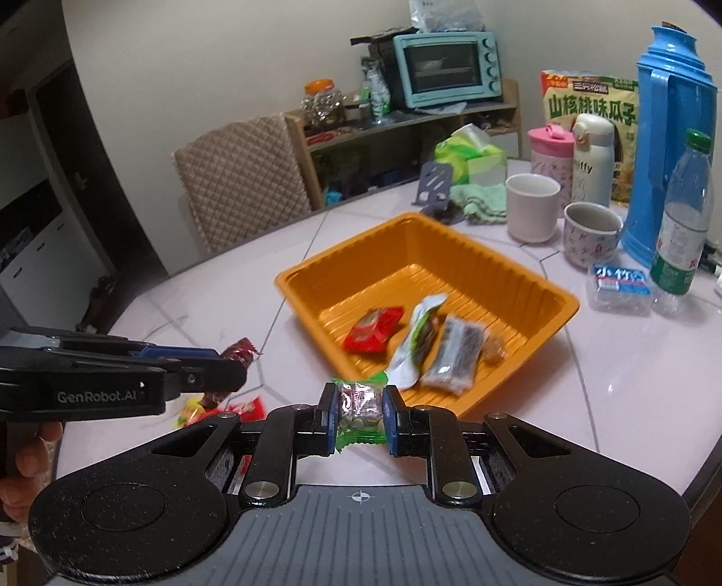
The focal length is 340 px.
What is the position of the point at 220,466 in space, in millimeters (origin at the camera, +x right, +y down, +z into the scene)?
(-33, 36, 68)

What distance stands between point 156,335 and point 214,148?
0.823 metres

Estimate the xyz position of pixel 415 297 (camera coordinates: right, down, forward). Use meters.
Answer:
(0.069, -0.017, 0.421)

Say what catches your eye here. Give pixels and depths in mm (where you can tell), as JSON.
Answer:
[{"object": "yellow packet", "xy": [192, 411], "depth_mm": 343}, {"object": "green-edged clear packet", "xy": [359, 406]}, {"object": "table", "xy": [608, 374], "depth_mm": 274}, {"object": "red packet", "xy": [372, 330], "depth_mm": 351}, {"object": "silver pouch", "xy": [455, 353], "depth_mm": 313}]

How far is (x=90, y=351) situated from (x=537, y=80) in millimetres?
1445

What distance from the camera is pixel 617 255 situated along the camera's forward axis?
39.5 cm

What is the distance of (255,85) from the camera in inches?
42.61

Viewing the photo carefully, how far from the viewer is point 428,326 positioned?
0.347 metres

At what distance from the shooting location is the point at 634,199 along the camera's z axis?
35.4cm

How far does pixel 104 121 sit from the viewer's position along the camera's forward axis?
91.8 centimetres

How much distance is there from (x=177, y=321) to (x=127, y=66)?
1.219 meters

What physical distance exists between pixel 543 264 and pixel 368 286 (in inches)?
9.73

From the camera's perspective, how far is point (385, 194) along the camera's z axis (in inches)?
26.96

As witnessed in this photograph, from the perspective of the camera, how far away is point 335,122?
3.693 feet

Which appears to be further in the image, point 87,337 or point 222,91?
point 222,91

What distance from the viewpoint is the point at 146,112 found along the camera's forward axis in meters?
0.983

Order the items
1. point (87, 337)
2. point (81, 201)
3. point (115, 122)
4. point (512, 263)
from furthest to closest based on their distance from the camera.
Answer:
point (81, 201)
point (115, 122)
point (512, 263)
point (87, 337)

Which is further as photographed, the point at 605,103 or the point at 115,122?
the point at 115,122
